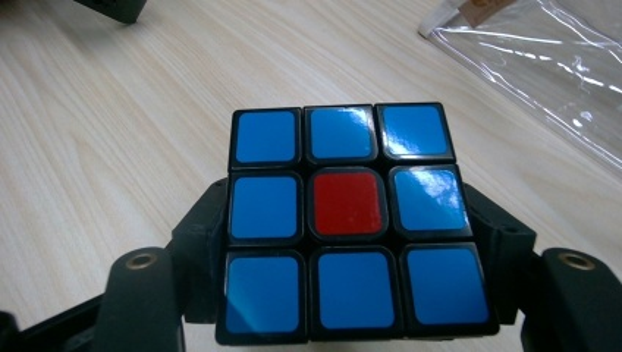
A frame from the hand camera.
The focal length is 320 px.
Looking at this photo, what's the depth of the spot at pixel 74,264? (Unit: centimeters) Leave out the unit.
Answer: 15.2
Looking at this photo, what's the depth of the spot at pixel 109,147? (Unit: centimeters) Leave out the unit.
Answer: 18.1
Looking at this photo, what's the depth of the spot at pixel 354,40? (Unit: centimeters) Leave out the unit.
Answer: 22.6
